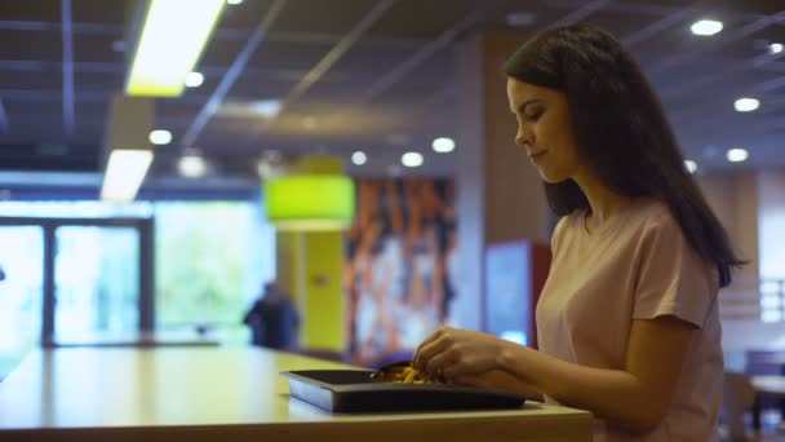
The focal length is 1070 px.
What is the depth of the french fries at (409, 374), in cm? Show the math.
Edge pixels: (372, 378), (439, 380)
True size ≈ 8.2 cm
Size in pixels = √((439 − 372)² + (380 − 378)²) = 67 px
Distance from the camera = focal length × true size ÷ size in pixels = 1070 × 8.2 ÷ 67 = 131.0 cm
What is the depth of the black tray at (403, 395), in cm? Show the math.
Edge pixels: (290, 395), (517, 395)
True size ≈ 24.0 cm
Size in pixels = 517 − 290 = 227 px
Distance from the camera = focal length × true size ÷ size in pixels = 1070 × 24.0 ÷ 227 = 113.1 cm
